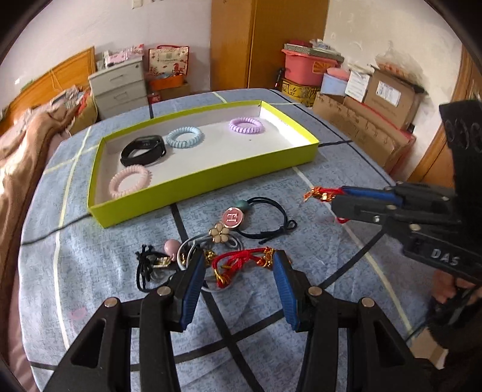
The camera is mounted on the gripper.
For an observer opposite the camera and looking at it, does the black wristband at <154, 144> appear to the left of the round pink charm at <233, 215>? No
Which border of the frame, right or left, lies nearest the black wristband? Left
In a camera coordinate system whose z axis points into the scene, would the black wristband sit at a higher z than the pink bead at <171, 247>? Yes
